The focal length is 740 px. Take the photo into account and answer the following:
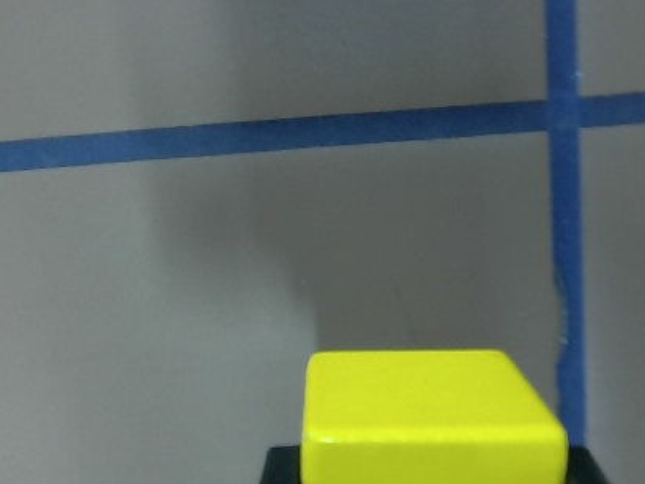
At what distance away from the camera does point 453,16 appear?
235 millimetres

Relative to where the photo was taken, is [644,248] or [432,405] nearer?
[432,405]

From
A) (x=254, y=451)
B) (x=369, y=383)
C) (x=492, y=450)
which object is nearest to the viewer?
(x=492, y=450)

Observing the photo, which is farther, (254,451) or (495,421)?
(254,451)

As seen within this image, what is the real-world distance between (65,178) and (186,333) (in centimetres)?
6.5

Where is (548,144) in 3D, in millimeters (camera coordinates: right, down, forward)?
(74, -32, 240)

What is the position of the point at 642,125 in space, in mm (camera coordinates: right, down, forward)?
(105, -38, 237)

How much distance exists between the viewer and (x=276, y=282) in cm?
25.2

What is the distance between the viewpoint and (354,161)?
244 millimetres

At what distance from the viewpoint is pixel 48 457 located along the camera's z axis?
0.864ft

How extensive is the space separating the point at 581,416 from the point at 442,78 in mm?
127

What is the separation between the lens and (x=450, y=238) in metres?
0.247

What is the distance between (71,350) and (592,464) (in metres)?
0.183

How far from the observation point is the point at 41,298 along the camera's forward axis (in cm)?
25.5

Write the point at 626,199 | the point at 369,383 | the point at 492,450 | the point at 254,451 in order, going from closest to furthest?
the point at 492,450, the point at 369,383, the point at 626,199, the point at 254,451

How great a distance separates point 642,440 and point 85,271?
7.98 inches

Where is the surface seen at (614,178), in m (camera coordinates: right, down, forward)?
(0.097, -0.021, 0.241)

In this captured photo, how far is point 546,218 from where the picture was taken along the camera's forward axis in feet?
0.801

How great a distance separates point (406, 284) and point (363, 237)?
0.072ft

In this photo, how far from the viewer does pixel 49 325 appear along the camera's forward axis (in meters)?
0.256

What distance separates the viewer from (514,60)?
23.7 cm

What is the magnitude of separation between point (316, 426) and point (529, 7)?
0.521 ft

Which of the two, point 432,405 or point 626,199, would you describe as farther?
point 626,199
